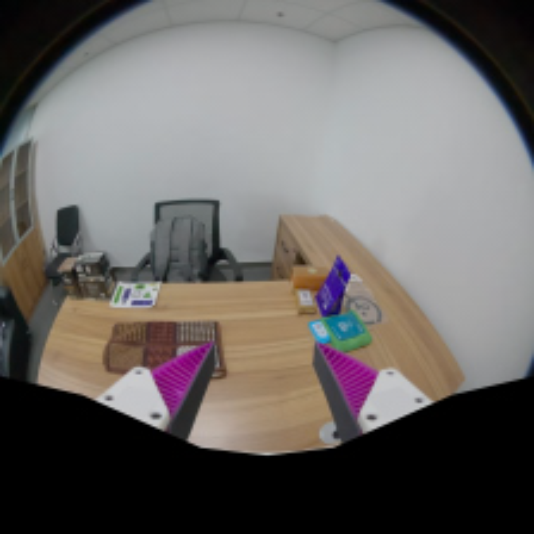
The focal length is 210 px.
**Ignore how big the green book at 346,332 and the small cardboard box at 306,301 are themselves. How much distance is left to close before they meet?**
0.057 m

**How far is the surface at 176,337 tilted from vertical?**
88 deg

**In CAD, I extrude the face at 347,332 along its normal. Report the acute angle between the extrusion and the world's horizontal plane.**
84 deg

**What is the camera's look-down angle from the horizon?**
34 deg

